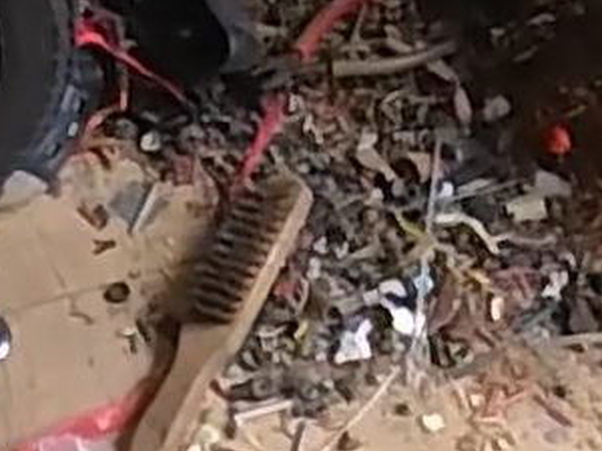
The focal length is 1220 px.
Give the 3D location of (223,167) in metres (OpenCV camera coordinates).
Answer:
(-0.058, -0.043, 0.925)

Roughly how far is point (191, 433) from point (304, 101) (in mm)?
286

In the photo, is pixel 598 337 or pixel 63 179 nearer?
pixel 598 337

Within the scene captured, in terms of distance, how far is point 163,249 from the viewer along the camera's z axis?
2.885 ft

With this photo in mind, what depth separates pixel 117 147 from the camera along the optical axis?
92.7 cm

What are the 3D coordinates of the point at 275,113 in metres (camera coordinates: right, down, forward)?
(-0.019, -0.085, 0.938)

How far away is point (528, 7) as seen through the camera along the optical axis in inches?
39.19

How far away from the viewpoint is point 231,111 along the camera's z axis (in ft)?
3.051

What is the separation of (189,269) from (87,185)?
0.385 feet

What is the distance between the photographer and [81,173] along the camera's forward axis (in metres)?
0.919

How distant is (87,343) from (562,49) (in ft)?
1.430

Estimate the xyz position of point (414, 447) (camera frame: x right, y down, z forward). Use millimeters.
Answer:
(75, 146, 793)

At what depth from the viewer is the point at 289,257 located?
2.826 ft

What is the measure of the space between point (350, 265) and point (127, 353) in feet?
0.548

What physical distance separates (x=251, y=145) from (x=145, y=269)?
130 mm

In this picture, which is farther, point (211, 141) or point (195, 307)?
point (211, 141)

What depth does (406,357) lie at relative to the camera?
82.2 cm

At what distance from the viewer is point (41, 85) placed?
2.465 feet

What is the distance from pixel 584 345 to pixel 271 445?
225 millimetres

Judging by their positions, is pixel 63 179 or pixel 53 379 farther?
pixel 63 179

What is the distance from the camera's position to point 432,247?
0.857 metres
